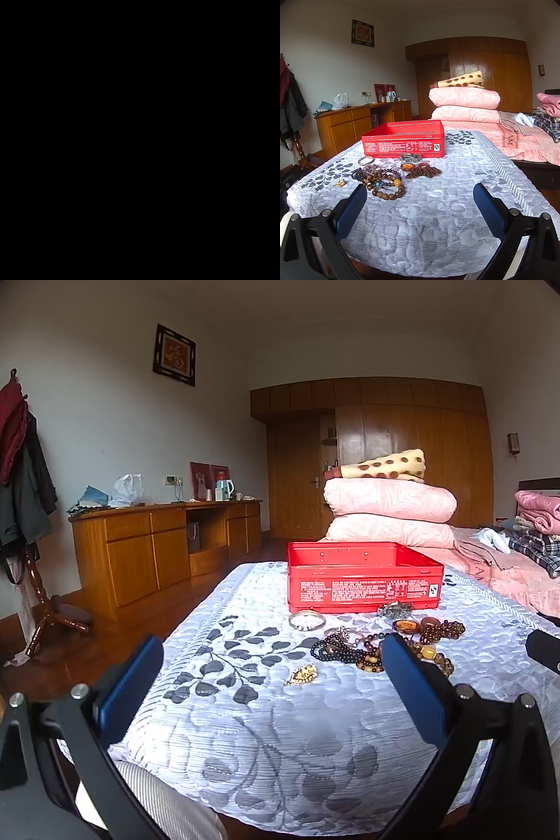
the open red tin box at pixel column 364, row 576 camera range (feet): 1.2
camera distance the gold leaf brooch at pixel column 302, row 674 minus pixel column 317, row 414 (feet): -11.2
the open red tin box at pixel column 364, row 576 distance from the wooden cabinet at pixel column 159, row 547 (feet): 5.6
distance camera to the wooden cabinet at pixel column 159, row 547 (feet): 5.8
